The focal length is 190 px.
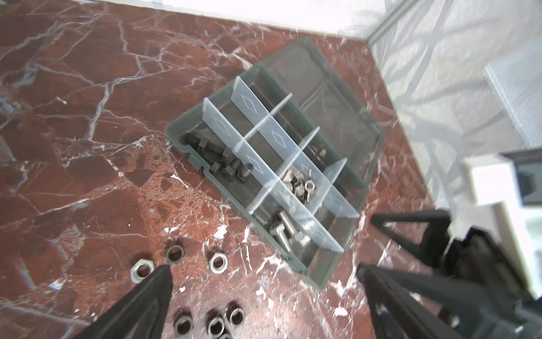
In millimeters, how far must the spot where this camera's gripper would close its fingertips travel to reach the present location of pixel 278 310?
240

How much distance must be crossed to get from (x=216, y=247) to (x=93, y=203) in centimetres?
15.8

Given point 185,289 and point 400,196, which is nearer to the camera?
point 185,289

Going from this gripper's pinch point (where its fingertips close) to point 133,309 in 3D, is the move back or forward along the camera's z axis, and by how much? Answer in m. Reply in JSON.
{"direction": "back", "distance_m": 0.027}

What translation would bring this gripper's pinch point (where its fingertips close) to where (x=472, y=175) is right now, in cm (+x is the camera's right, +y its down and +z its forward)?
(16.3, -4.6, 5.7)

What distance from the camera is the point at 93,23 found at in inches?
11.01

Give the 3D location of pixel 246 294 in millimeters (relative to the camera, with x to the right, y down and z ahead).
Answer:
(-34, 168, 272)

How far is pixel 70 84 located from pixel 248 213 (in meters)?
0.282

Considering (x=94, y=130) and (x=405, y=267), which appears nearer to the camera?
(x=94, y=130)

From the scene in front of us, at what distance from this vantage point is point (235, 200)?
0.818 feet

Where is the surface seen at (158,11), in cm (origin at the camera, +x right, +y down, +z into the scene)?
(-19.3, -25.3, 32.7)

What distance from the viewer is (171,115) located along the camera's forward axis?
0.956ft

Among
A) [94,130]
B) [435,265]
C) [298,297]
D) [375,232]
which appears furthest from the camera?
[375,232]

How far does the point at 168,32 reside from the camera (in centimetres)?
32.5

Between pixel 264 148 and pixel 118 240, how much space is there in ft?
0.772

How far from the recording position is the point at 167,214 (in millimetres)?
257

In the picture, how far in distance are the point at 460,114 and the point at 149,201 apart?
708mm

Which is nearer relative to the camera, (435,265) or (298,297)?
(435,265)

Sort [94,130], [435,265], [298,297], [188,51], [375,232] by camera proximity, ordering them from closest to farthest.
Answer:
[435,265], [94,130], [298,297], [188,51], [375,232]

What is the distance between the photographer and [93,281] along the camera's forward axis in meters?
0.211

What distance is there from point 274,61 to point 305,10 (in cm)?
19.0

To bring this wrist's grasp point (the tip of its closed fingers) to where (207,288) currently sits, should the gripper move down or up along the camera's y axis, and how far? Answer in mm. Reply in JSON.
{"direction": "down", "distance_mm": 98}

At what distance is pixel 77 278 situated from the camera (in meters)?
0.207

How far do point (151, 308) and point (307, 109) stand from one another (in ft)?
1.300

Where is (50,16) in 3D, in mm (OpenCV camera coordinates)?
(-300, -194, 260)

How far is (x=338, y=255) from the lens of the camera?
11.58 inches

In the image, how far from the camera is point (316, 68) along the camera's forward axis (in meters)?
0.456
